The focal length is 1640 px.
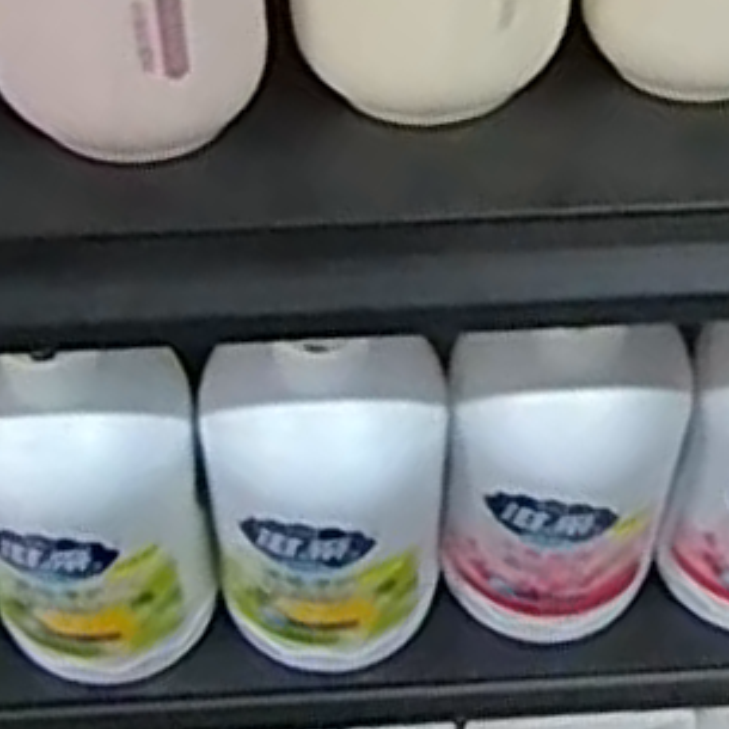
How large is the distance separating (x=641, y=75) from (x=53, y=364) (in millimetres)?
250

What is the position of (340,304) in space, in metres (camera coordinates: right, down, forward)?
(-0.007, -0.017, 0.471)

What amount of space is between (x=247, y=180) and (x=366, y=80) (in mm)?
46

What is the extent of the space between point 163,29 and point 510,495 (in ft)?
0.948

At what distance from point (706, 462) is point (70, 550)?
0.831 feet

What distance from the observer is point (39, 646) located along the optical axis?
27.86 inches

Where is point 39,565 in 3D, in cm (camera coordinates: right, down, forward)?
(-12.6, 7.8, 63.5)

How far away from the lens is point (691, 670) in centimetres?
74.5

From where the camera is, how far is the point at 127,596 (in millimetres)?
667

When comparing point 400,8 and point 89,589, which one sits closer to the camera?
point 400,8

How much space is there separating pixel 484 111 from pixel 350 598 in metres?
0.277

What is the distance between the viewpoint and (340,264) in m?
0.464

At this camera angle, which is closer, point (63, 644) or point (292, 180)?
point (292, 180)

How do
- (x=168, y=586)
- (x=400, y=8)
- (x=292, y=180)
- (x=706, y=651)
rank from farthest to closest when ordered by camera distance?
1. (x=706, y=651)
2. (x=168, y=586)
3. (x=292, y=180)
4. (x=400, y=8)

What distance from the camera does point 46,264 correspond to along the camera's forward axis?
17.93 inches

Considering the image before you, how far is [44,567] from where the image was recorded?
2.089ft

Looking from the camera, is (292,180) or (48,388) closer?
(292,180)

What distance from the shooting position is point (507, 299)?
1.549ft

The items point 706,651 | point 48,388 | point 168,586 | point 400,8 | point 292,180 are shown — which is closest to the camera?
point 400,8

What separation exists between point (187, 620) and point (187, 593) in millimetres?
18

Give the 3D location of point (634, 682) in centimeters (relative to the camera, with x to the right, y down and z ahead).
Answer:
(12.5, 14.7, 75.0)

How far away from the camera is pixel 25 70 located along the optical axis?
0.431 meters

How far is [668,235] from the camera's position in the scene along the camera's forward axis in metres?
0.458
